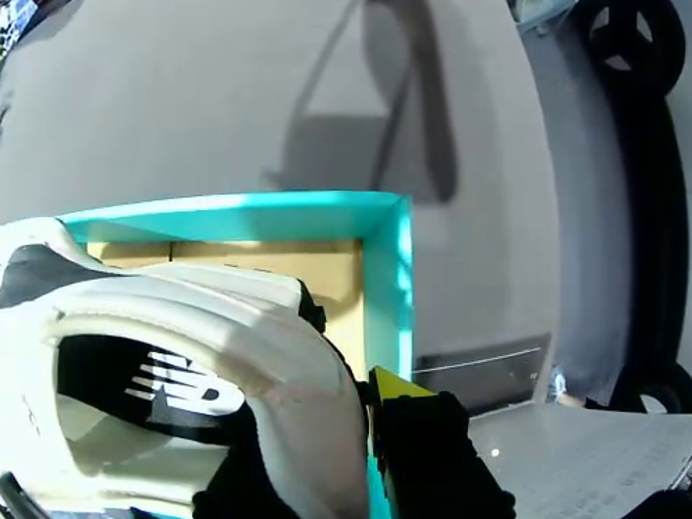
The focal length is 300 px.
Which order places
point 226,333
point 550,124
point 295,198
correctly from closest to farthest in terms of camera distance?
point 226,333 < point 295,198 < point 550,124

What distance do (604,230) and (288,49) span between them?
5.956 feet

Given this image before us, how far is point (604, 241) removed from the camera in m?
1.21

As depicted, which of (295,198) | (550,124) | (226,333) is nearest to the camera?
(226,333)

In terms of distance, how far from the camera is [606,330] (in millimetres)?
1225

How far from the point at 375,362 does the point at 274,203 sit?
0.17 meters

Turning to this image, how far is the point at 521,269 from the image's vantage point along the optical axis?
332mm

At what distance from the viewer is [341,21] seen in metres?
0.30

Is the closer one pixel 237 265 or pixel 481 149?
pixel 237 265

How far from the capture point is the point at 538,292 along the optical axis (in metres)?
0.34

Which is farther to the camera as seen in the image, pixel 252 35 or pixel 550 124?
pixel 550 124

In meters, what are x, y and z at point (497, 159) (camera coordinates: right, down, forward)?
(0.192, -0.129, 0.325)

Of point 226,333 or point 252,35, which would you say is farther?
point 252,35

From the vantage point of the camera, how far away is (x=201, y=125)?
0.29 metres

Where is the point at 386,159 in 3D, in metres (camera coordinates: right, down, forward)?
(0.044, -0.111, 0.312)

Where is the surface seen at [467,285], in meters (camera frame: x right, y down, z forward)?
(0.142, 0.031, 0.325)

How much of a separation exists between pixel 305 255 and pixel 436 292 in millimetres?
151

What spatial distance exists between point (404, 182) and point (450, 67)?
0.19 meters

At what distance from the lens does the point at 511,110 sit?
1.071 ft

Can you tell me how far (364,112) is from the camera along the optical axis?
308 millimetres

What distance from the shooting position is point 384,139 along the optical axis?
0.31 m

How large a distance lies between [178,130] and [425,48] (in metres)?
0.33

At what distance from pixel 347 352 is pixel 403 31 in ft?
1.38
